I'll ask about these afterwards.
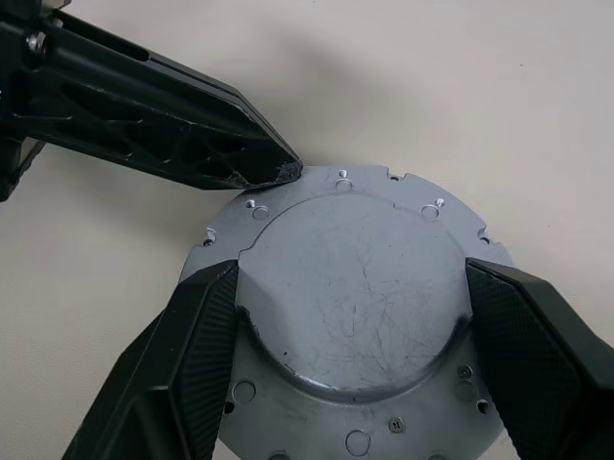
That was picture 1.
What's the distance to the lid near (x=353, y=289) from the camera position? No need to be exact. ~4 inches.
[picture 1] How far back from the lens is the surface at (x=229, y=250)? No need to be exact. ~4 inches.
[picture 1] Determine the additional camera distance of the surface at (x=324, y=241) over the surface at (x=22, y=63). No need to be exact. ~1 inch.
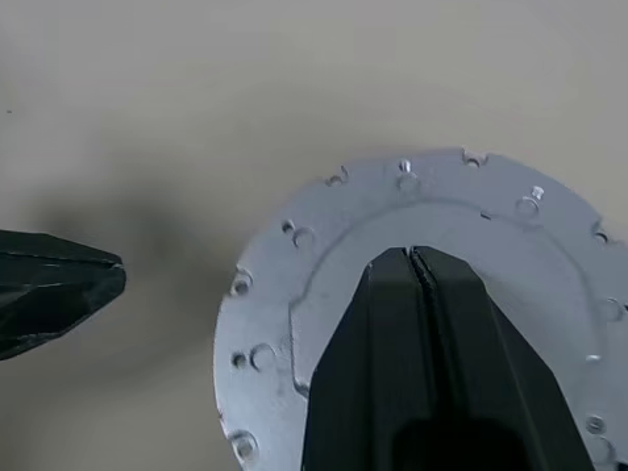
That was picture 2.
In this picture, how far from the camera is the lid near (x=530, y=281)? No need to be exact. ~4 inches.
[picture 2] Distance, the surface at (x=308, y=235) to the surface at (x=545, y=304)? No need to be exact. ~2 inches.
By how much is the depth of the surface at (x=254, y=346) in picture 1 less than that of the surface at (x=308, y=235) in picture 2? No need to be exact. 1 inch.
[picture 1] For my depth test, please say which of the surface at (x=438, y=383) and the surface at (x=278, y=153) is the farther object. The surface at (x=278, y=153).
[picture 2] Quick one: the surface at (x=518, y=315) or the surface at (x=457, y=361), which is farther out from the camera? The surface at (x=518, y=315).
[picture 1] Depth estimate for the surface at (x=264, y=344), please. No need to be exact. ~3 inches.
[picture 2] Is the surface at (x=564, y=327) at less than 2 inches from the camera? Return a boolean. False
